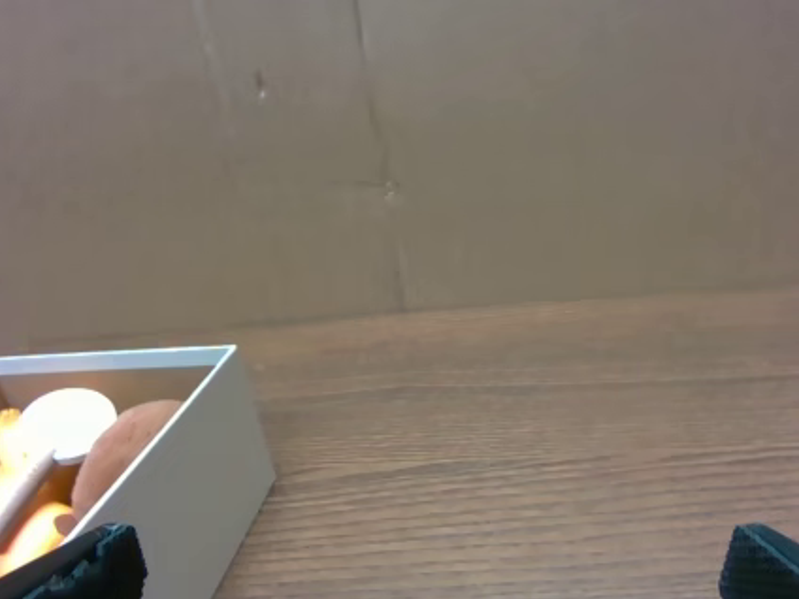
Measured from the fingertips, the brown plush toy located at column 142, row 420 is 0.282 metres away.
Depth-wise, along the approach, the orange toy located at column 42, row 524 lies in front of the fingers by 0.177 metres.
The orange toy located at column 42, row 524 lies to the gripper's left.
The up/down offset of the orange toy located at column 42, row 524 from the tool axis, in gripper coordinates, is 0.153 metres down.
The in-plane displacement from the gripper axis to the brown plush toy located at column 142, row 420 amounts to 0.155 metres left and 0.108 metres down.
